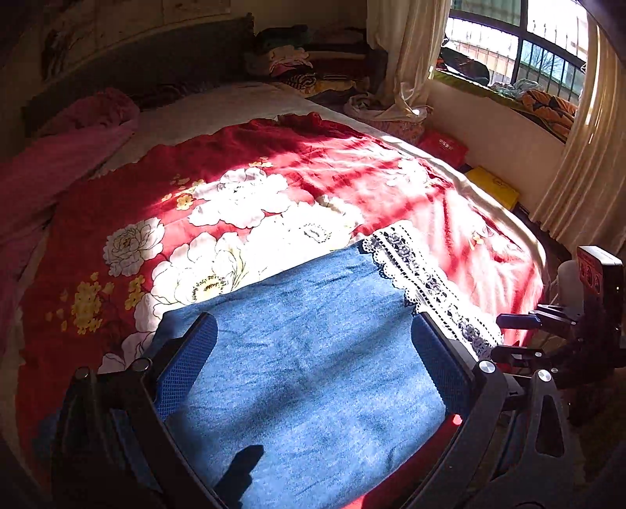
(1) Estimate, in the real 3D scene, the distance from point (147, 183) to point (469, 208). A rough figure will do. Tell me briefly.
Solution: Going straight from point (147, 183) to point (469, 208) covers 63 cm.
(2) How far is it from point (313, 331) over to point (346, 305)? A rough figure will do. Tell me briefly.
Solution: distance from point (313, 331) to point (346, 305) is roughly 4 cm
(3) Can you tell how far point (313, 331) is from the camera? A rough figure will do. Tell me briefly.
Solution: The distance between the lens and point (313, 331) is 21 cm.
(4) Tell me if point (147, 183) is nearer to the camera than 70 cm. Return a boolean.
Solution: true
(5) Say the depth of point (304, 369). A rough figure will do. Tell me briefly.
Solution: The depth of point (304, 369) is 18 cm.
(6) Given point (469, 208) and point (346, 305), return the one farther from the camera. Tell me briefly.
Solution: Of point (469, 208) and point (346, 305), the more distant from the viewpoint is point (469, 208).
